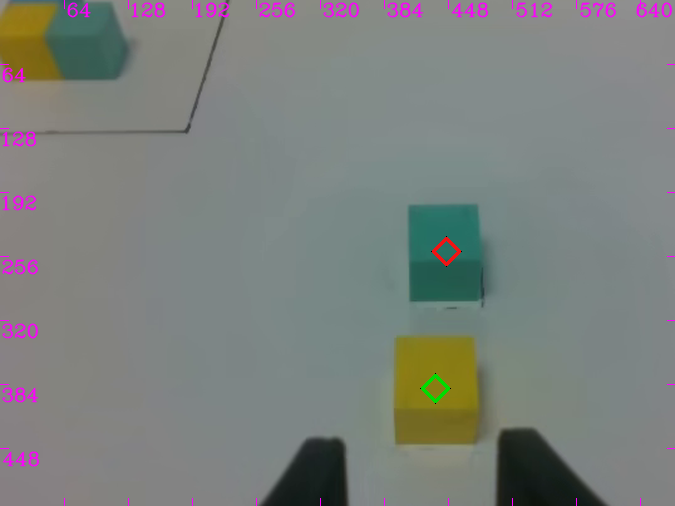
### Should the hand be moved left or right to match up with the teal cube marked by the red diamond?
right

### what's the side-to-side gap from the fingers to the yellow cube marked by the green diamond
2.1 cm right

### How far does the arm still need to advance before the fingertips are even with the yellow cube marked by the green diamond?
21.7 cm

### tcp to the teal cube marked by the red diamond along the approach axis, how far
29.2 cm

